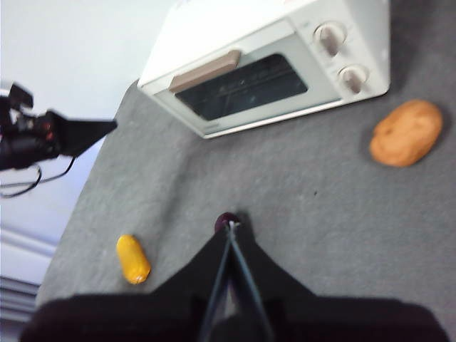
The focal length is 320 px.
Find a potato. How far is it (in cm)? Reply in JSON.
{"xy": [406, 132], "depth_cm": 38.0}
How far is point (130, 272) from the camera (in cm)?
59.5
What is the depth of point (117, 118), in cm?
108.1
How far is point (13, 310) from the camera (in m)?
1.33
